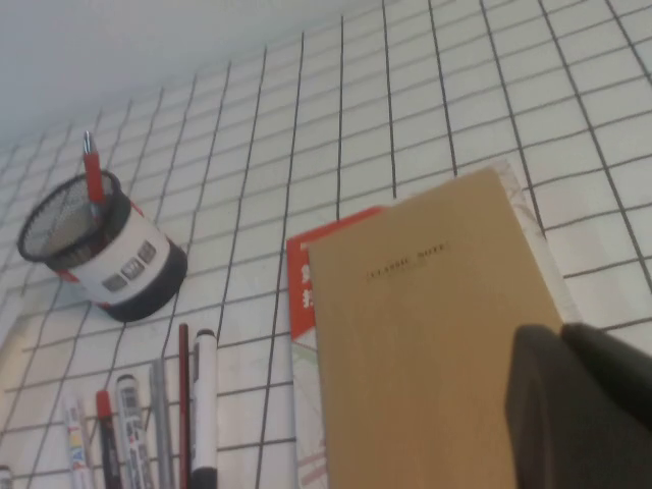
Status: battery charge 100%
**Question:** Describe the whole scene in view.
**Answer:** A tan notebook lies on top of a red and white book or pad on a white surface with a black grid. To the left, several pens and markers are laid out in a row, and behind them is a black mesh cup with a white label and a red pen in it. A dark, blurry shape, possibly part of the gripper, shows at the lower right edge.

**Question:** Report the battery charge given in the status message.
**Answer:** 100%

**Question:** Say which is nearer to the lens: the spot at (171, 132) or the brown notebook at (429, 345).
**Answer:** the brown notebook at (429, 345)

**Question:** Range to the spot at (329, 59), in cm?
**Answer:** 63.5 centimetres

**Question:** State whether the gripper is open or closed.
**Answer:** Can't tell from this view

